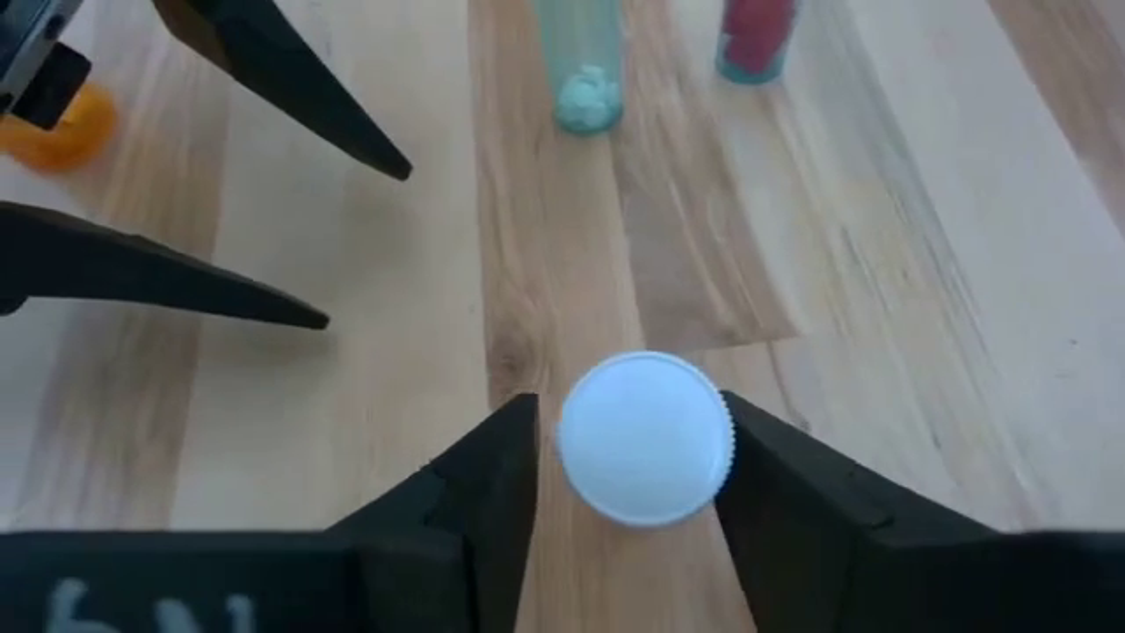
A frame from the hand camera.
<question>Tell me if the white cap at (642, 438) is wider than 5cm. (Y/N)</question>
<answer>N.</answer>
